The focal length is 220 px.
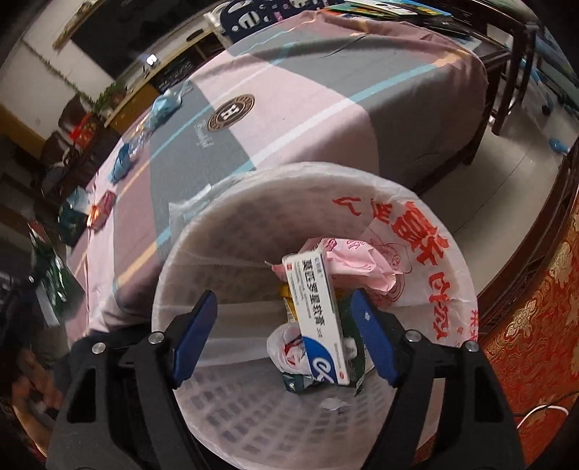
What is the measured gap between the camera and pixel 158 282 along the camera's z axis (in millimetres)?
202

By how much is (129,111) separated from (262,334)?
8.104ft

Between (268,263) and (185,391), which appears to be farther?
(268,263)

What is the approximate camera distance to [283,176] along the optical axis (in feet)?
0.601

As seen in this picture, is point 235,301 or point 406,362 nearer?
point 406,362

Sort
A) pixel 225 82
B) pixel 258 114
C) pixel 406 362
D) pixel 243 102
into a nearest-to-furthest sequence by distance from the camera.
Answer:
1. pixel 406 362
2. pixel 258 114
3. pixel 243 102
4. pixel 225 82

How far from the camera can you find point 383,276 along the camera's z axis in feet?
0.594

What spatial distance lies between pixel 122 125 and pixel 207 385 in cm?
256.5

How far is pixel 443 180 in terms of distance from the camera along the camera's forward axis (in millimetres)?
558

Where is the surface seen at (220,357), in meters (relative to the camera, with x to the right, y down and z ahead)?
(-0.077, 0.142, 0.221)

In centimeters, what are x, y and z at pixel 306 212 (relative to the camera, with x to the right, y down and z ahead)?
(2.0, -2.2, 22.1)

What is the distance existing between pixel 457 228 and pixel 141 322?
0.768m

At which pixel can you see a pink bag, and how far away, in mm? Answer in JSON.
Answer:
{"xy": [362, 267], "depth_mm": 186}

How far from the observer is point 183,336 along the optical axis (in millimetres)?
74

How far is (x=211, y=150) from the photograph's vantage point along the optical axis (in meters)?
0.268

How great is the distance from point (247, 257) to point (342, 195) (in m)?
0.140

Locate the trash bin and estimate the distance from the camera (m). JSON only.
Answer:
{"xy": [427, 253], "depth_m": 0.136}

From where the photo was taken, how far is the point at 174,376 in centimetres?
5.9

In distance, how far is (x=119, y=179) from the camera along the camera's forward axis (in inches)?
15.37

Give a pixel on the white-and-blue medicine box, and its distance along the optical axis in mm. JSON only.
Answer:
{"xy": [316, 314], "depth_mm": 189}
